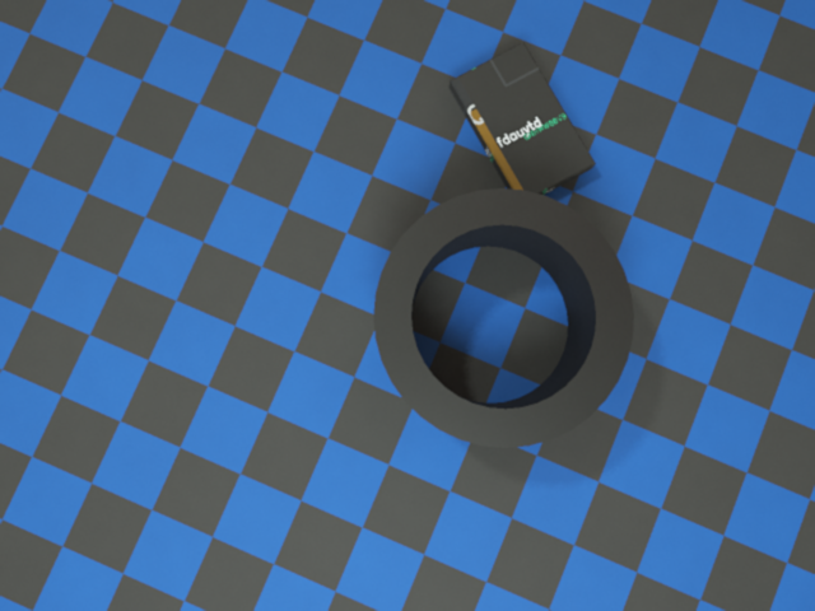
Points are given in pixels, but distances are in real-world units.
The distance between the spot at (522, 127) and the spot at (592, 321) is 104 mm.
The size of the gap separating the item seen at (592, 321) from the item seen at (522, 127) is 5 mm.
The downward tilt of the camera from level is 84°.
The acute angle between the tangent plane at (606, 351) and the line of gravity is 90°.
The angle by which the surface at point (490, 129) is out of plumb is 90°.
